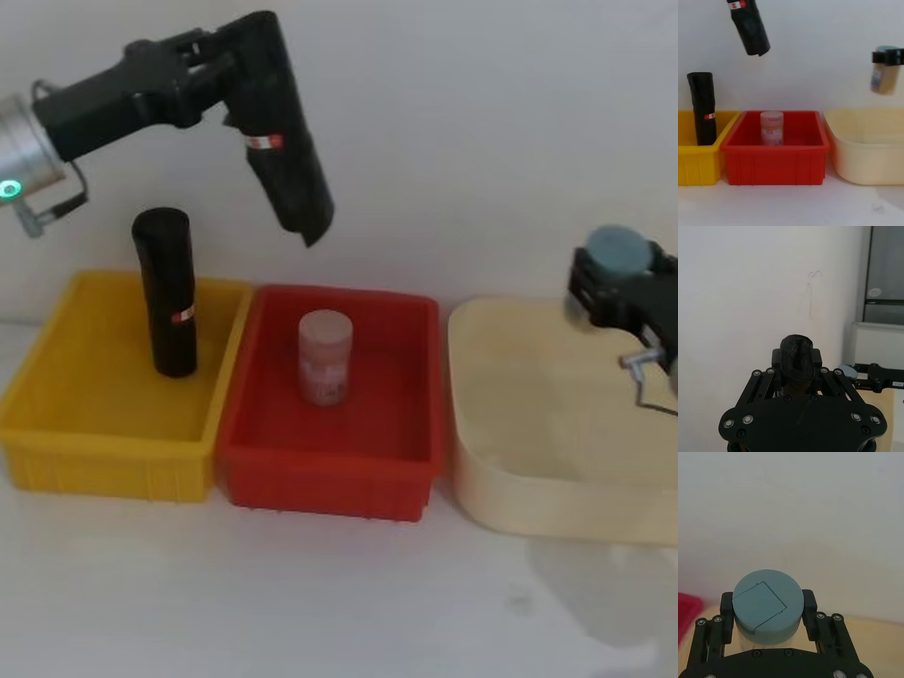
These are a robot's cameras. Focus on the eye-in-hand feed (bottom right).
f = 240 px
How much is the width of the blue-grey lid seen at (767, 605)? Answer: 0.047m
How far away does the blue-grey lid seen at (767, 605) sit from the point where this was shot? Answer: 0.156m
